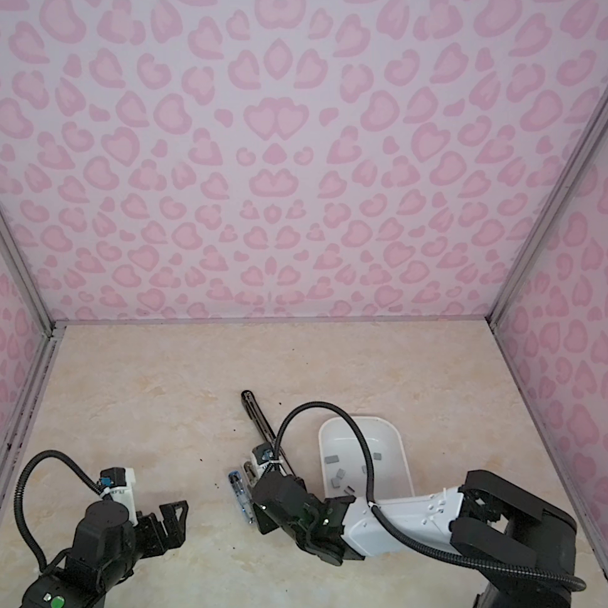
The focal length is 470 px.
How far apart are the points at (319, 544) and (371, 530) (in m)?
0.096
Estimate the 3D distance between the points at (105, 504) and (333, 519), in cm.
31.6
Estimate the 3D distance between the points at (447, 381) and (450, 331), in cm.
16.5
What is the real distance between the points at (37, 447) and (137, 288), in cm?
44.7
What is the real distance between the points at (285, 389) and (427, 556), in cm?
63.2
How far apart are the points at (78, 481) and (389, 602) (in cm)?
56.3
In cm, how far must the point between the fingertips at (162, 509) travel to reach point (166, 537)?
9.4
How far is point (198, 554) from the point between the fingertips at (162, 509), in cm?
12.0
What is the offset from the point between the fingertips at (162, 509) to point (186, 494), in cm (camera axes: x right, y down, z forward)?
2.6, 0.7, 12.1
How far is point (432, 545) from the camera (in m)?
0.535
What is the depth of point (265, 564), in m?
0.846
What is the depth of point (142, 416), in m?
1.052
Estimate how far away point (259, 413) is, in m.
1.026
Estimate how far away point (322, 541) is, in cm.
65.3
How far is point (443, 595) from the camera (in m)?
0.809
